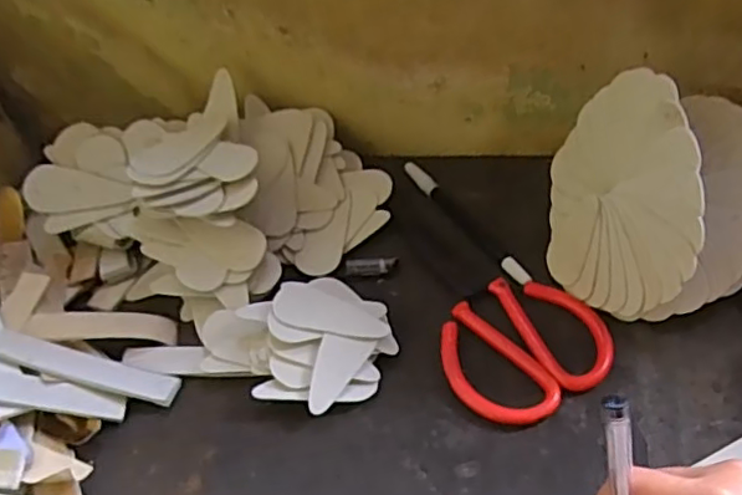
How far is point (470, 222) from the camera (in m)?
0.488
